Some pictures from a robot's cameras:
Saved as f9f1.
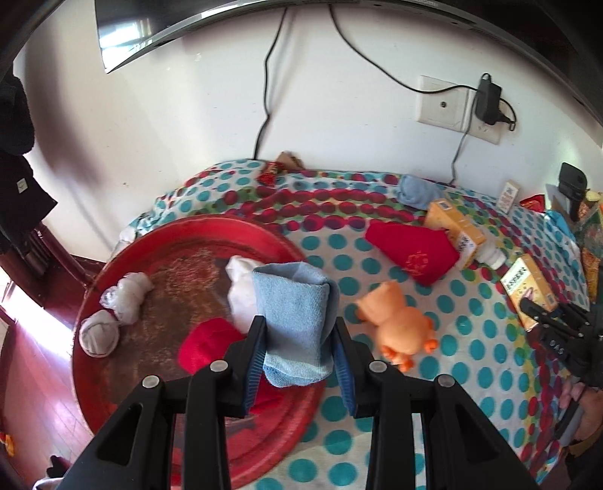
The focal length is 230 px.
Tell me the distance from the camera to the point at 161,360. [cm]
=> About 20.5 cm
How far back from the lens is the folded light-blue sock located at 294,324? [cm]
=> About 9.9 cm
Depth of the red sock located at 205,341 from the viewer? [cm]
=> About 17.4 cm
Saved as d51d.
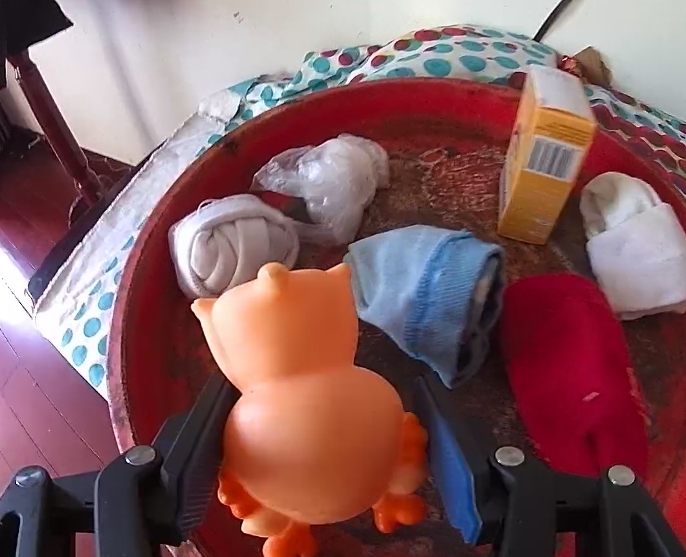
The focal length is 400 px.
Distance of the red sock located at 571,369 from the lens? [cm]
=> About 11.6 cm
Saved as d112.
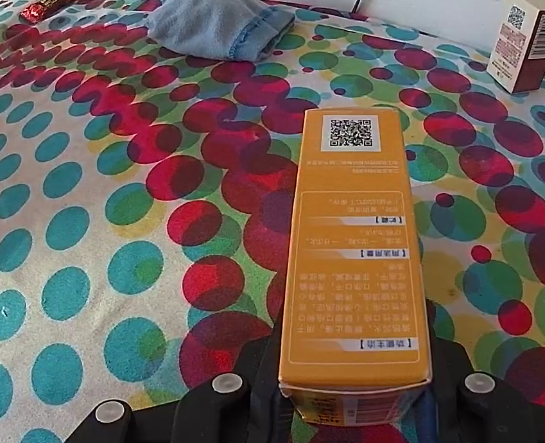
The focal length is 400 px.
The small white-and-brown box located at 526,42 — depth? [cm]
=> About 17.3 cm
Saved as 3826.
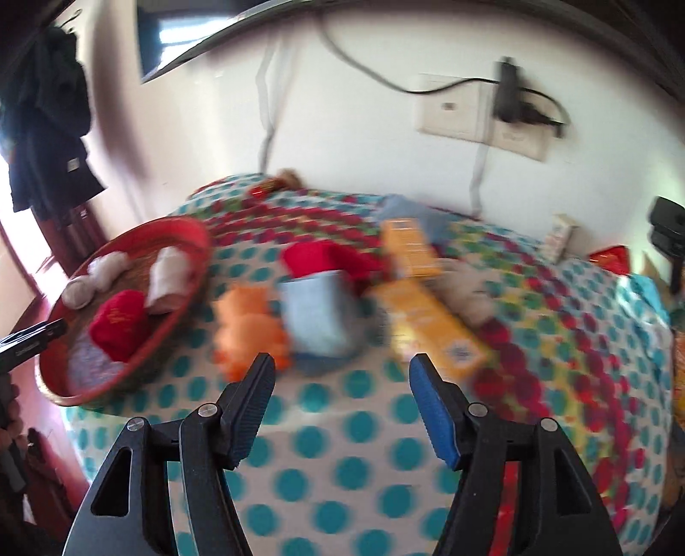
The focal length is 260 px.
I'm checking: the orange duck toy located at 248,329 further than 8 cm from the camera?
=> Yes
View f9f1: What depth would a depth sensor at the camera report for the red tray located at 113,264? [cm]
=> About 25.5 cm
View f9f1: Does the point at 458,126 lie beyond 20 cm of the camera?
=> Yes
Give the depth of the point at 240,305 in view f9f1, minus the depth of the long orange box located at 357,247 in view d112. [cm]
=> 12.3 cm
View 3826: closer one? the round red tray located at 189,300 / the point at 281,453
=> The point at 281,453
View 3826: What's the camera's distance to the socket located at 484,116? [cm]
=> About 23.5 cm
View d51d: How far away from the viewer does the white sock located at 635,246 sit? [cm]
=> About 16.2 cm
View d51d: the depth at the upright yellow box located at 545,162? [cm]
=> About 16.4 cm
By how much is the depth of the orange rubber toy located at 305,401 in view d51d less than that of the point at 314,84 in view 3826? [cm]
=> 21.4 cm
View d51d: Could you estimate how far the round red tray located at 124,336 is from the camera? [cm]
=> About 14.5 cm
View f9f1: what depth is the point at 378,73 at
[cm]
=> About 25.2 cm
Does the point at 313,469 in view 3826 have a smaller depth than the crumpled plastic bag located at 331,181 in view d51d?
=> Yes
